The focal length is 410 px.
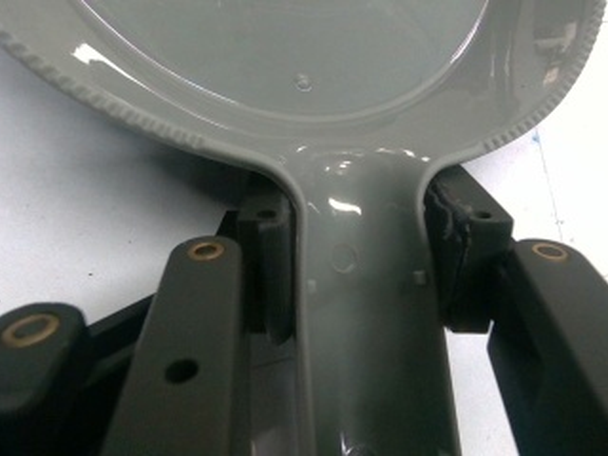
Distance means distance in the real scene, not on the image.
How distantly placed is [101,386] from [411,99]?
104 millimetres

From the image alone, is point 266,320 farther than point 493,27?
No

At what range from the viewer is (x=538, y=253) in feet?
0.249

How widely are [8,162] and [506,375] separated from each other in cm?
11.5

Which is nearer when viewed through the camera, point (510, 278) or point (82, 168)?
point (510, 278)

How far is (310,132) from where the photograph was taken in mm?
105

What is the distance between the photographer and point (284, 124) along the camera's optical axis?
0.107m

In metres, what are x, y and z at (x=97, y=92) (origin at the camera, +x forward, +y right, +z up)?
(0.078, -0.038, 0.025)

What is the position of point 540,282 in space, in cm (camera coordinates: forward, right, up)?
(6.8, 4.0, -0.9)

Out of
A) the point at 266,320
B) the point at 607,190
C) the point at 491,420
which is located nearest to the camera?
the point at 266,320

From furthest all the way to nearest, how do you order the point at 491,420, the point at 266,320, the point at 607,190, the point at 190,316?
the point at 607,190
the point at 491,420
the point at 266,320
the point at 190,316

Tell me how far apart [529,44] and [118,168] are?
0.393ft

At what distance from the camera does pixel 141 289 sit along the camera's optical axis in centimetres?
9.8

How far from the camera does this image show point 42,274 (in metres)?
0.094

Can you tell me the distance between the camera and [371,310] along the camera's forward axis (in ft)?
0.281

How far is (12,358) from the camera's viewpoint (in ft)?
0.181

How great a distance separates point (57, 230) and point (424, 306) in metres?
0.083

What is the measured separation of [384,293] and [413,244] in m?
0.013

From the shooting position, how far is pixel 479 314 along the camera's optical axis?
0.280 feet

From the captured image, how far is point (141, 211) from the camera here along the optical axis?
10.0cm

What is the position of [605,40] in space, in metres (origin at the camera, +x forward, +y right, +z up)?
(0.143, 0.109, 0.068)

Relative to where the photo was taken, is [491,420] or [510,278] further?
[491,420]
